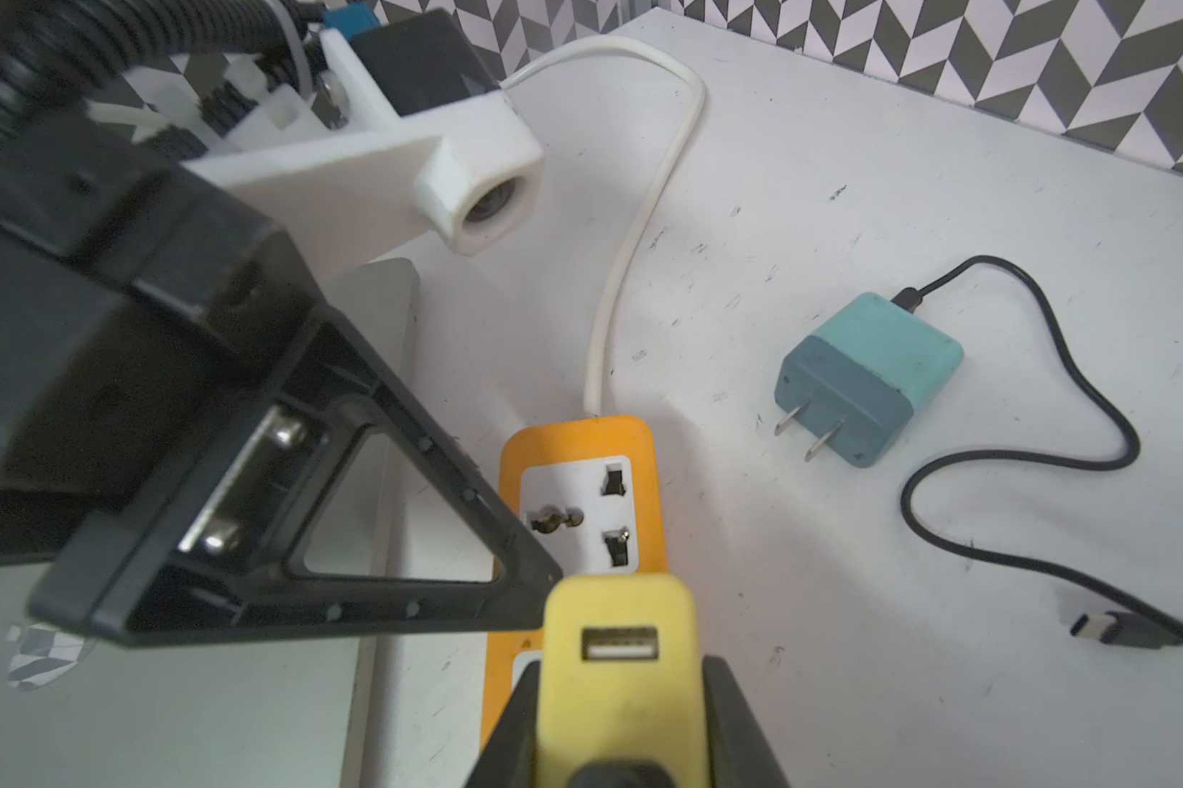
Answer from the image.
grip width for the teal plastic charger = 2.1 inches
the teal plastic charger depth estimate = 6.5 inches
